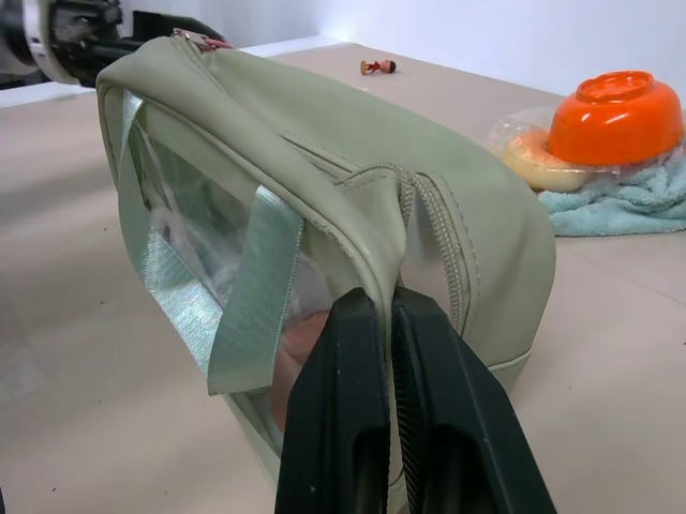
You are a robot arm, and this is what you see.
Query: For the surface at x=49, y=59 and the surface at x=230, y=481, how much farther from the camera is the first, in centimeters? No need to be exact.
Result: 8
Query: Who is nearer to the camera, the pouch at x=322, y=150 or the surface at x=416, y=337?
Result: surface at x=416, y=337
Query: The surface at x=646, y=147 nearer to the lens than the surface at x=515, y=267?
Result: No.
